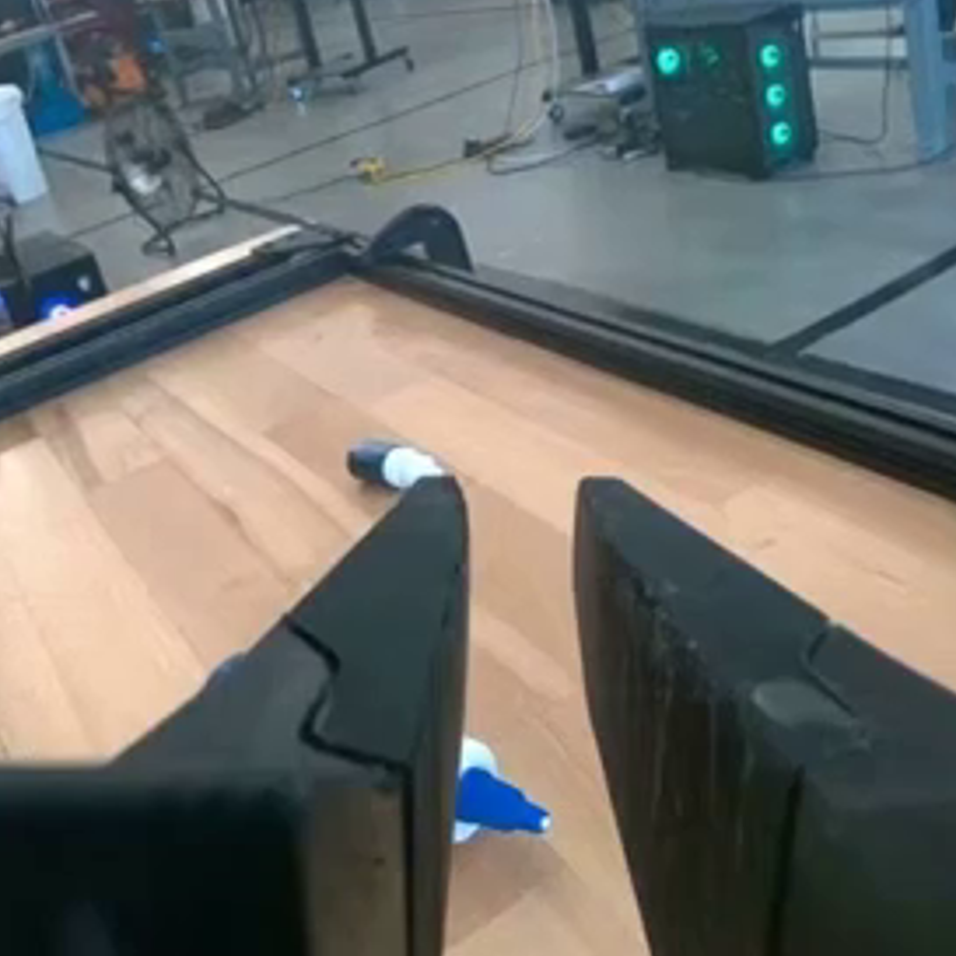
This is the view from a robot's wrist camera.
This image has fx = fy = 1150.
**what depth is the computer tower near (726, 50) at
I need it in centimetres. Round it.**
334 cm

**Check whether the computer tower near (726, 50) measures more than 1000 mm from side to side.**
no

